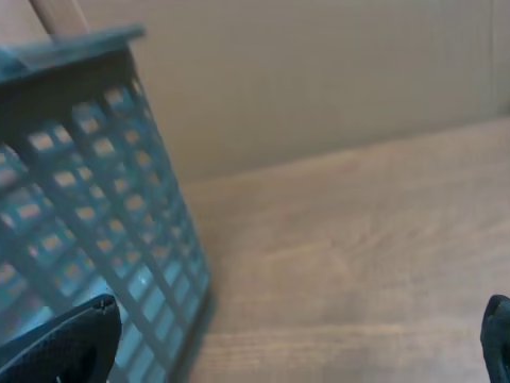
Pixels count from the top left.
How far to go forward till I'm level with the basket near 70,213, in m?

0.103 metres.

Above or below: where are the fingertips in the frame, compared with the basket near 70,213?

Below.

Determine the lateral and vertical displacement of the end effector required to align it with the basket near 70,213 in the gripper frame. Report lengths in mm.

Left 131 millimetres; down 27 millimetres.

